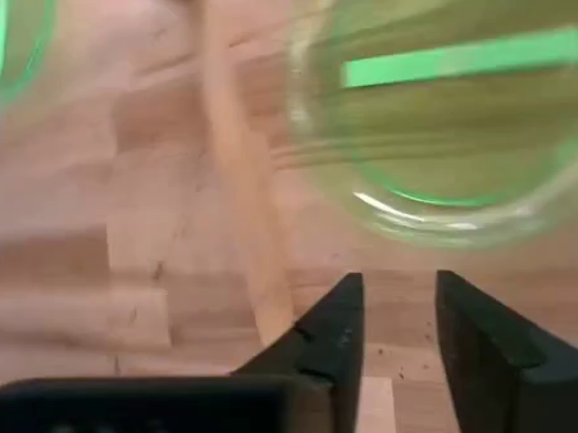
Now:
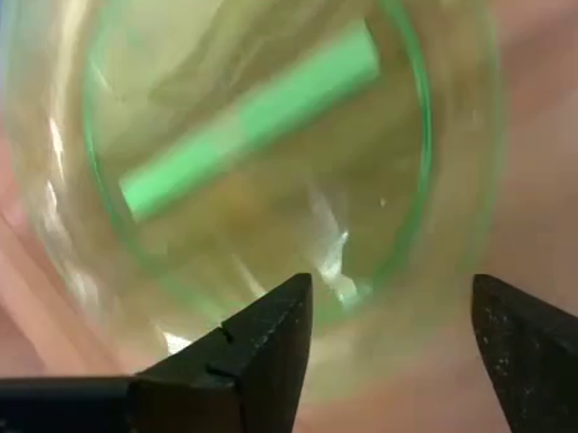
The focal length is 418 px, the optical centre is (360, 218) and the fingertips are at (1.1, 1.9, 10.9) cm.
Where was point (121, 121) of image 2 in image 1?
[373, 17]
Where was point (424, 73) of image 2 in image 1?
out of view
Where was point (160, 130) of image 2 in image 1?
[399, 38]
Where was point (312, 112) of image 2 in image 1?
[522, 67]
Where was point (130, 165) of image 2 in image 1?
[361, 52]
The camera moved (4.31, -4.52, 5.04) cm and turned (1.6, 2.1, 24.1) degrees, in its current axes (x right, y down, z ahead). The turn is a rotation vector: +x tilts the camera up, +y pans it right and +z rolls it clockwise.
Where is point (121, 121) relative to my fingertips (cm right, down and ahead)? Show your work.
In image 1: (373, 17)
Lens distortion: small
With the camera's turn undone = (373, 17) rotated by (-1.6, -2.1, -24.1) degrees = (278, 45)
Disparity in x = 278 - 121 = 157 px
Pixels from centre = 278 - 360 = -82 px
Depth = (focal length × move right - pixels from centre × move ahead) / disparity = (418 × 4.31 - (-82) × 5.04) / 157 = (1801.58 - (-413.28)) / 157 = 2214.86 / 157 = 14.1 cm
Right of the camera = (x - centre x) × depth / focal length = (121 - 360) × 14.1 / 418 = -8.1 cm
Down from the camera = (y - centre y) × depth / focal length = (121 - 218) × 14.1 / 418 = -3.3 cm
From the fingertips = (right, down, depth) - fingertips = (-8.1, -3.3, 14.1) - (1.1, 1.9, 10.9) = (-9.2, -5.2, 3.2) cm
Between the fingers? no
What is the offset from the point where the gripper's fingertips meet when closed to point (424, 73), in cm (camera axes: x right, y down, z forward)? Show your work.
In image 1: out of view, so can't triangulate
Estimated depth ≈ 10.6 cm
Right of the camera = (x - centre x) × depth / focal length = (424 - 360) × 10.6 / 418 = 1.6 cm
Down from the camera = (y - centre y) × depth / focal length = (73 - 218) × 10.6 / 418 = -3.7 cm
From the fingertips = (right, down, depth) - fingertips = (1.6, -3.7, 10.6) - (1.1, 1.9, 10.9) = (0.5, -5.6, -0.3) cm
Between the fingers? no
